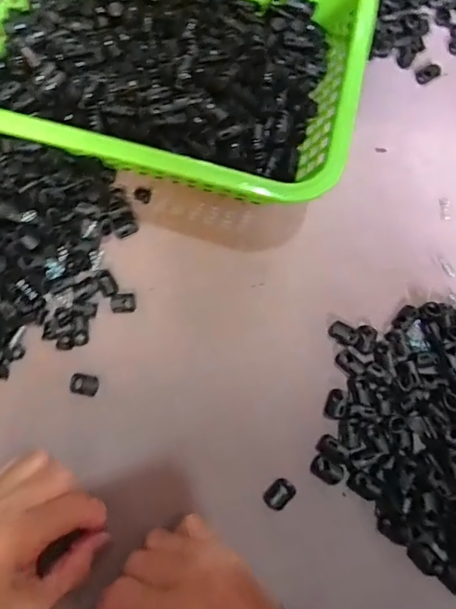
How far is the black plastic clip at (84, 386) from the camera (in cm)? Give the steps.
Edges: (69, 385), (99, 385)
Real size ≈ 2.2 cm
Size in pixels = 99 − 69 = 30 px
Focal length ≈ 530 px
Depth = focal length × real size / size in pixels = 530 × 2.2 / 30 = 38.9 cm
